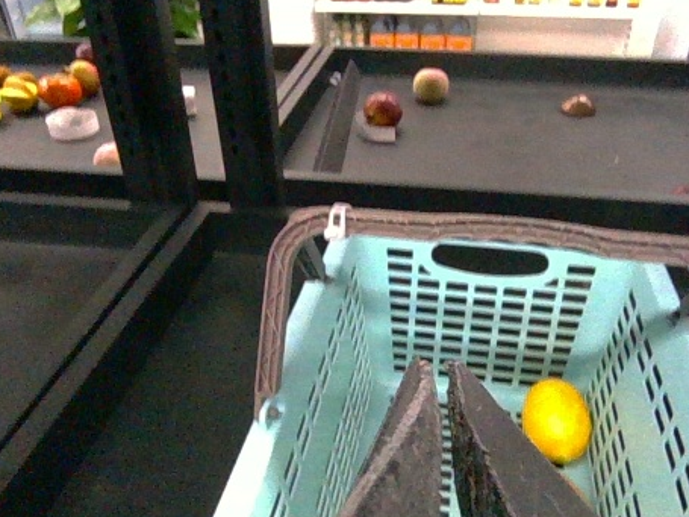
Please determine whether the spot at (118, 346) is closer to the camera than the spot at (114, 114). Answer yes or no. Yes
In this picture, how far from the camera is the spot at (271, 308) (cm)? 37.1 cm from the camera.
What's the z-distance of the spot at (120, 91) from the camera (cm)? 80.6 cm or so.
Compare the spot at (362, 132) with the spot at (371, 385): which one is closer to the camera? The spot at (371, 385) is in front.
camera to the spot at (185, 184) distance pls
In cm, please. About 90.8 cm from the camera.
